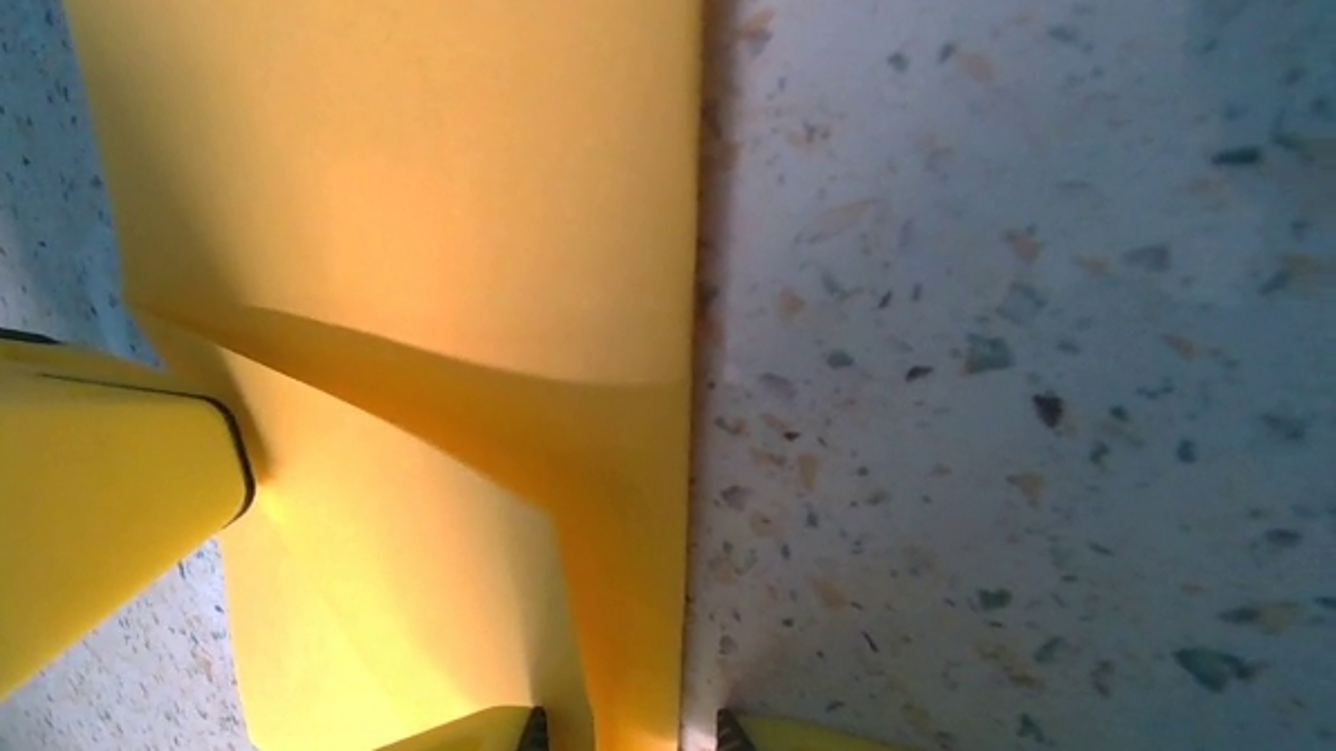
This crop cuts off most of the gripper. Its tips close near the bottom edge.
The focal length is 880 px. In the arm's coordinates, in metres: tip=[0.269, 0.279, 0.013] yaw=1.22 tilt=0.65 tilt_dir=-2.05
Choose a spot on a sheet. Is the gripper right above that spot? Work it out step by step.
Sheet: pixel (395, 146)
Going straight down, the gripper lands at: (658, 727)
Error right in the image ≈ -0.031 m
Error up in the image ≈ 0.060 m
Image right, in the arm's axes = (cos(yaw), sin(yaw)) = (cos(1.22), sin(1.22)) = (0.344, 0.939)
Image up, in the arm's axes = (-sin(yaw), cos(yaw)) = (-0.939, 0.344)
Move = error right * image right + error up * image up = -0.031 * (0.344, 0.939) + 0.060 * (-0.939, 0.344) = (-0.067, -0.008) m
New position = tip + move = (0.269, 0.279) + (-0.067, -0.008) = (0.202, 0.271) m
Distance to move = sqrt((-0.067)^2 + (-0.008)^2) = 0.067 m
Lined up (within 0.02 m)? 0.067 >= 0.02, so no
